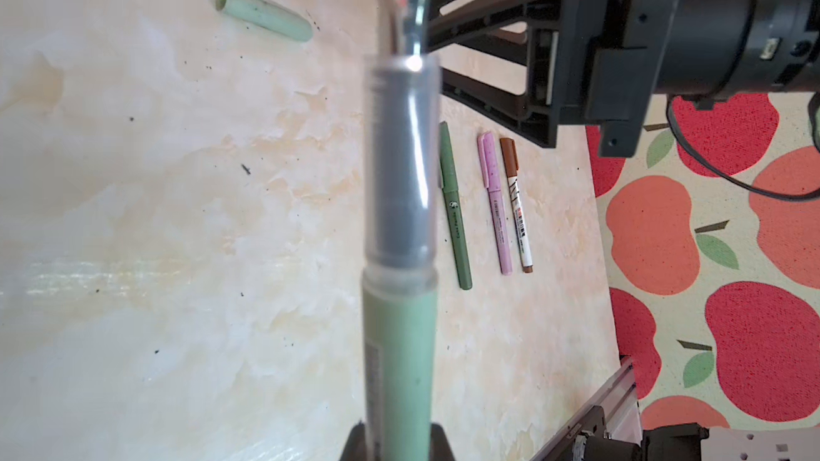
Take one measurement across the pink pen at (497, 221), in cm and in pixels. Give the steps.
Real span ≈ 13.6 cm
Edges: (484, 133), (506, 274)
Span in the image = sqrt((506 - 484)^2 + (274 - 133)^2) = 143 px
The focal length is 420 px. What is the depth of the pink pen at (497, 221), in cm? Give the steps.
Depth = focal length * real span / span in the image = 420 * 13.6 / 143 = 39.9 cm
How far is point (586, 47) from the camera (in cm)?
15.5
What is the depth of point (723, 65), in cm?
16.1
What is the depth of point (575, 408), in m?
0.52
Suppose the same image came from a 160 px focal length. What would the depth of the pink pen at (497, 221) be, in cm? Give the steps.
Depth = focal length * real span / span in the image = 160 * 13.6 / 143 = 15.2 cm
